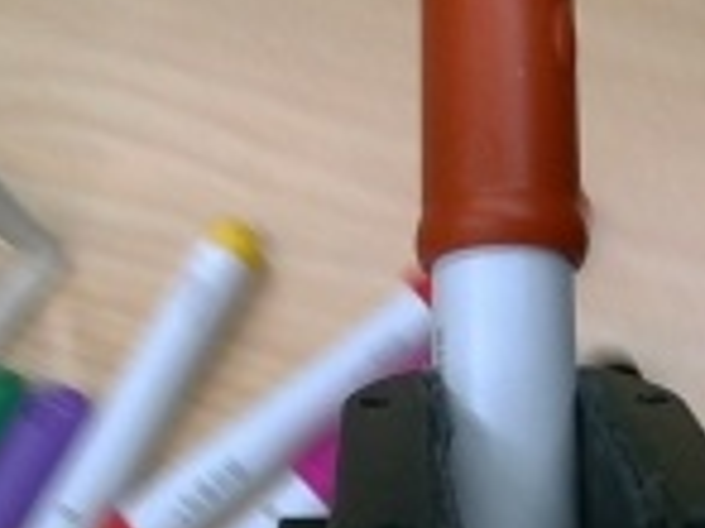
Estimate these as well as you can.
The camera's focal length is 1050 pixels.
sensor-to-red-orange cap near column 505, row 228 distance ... 11 cm
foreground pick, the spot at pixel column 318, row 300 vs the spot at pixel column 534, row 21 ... the spot at pixel column 534, row 21
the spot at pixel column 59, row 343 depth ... 27 cm
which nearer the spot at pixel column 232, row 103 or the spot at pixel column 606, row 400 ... the spot at pixel column 606, row 400
